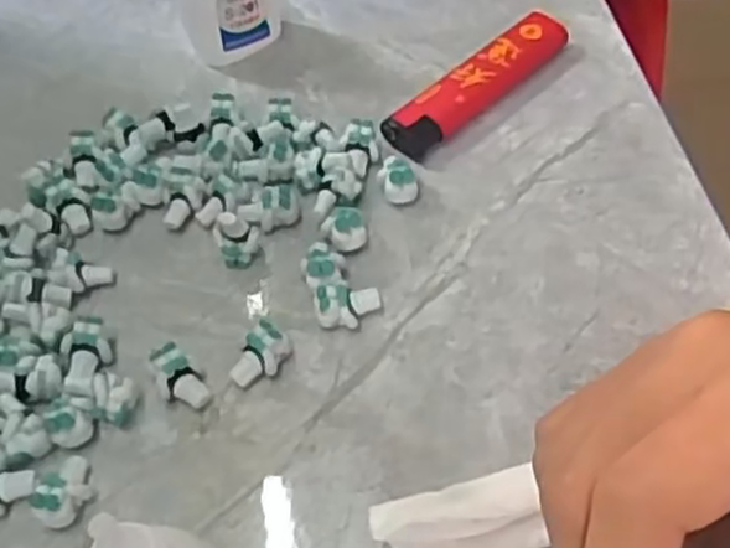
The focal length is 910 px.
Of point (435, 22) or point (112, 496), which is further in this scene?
point (435, 22)

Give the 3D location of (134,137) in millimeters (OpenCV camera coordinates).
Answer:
(-79, -47, 314)

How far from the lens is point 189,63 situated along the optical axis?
34.8 centimetres

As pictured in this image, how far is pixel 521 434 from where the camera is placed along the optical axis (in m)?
0.244

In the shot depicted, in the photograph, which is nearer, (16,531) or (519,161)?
(16,531)

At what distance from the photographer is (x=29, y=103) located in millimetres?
337

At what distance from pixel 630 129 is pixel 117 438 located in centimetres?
19.2

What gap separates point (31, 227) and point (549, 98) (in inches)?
7.00

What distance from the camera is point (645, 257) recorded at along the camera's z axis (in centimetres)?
27.5

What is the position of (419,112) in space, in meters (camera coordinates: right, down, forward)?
(0.018, -0.054, 0.305)

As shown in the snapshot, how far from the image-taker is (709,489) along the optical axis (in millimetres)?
163

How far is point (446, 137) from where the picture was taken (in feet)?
1.006

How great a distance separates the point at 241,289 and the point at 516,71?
125mm

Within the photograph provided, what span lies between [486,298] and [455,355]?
0.022 metres

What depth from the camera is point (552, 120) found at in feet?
1.022

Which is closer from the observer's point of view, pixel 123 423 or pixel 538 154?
pixel 123 423

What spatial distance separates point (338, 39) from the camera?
0.348 m

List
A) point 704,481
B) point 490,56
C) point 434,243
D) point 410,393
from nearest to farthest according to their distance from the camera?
point 704,481 → point 410,393 → point 434,243 → point 490,56

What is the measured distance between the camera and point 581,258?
0.277 m

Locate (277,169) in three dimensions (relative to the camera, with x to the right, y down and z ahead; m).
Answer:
(-0.029, -0.034, 0.300)

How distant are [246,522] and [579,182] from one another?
0.493ft

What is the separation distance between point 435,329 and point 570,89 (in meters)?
0.111

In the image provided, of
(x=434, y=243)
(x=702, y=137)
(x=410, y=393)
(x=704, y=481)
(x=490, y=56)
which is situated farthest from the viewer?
(x=702, y=137)
